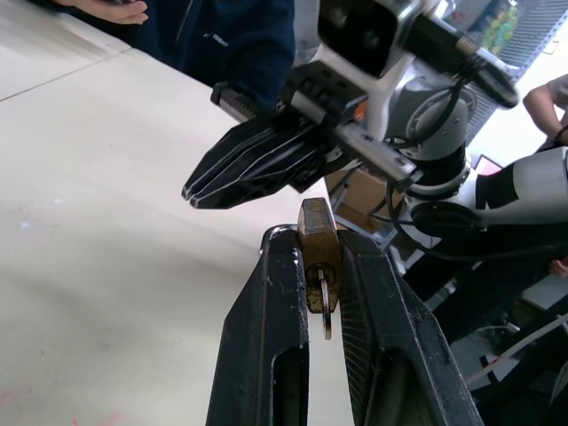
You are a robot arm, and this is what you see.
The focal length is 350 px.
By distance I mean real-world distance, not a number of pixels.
Point <296, 130> and point <286, 305> are 0.115 m apart.
The estimated depth of point <142, 19> from the camera is 0.533 m.
In camera coordinates, point <286, 305> has a depth of 0.065 m.
The estimated distance from point <55, 24> to point <460, 90> is 0.623 m.
From point <463, 68> to point <240, 105> it is 0.108 m.
The depth of point <296, 130> is 0.164 m.
The nearer to the camera, of point <55, 24> and point <460, 90>, is point <460, 90>.
The image puts point <463, 68> at a depth of 0.141 m.
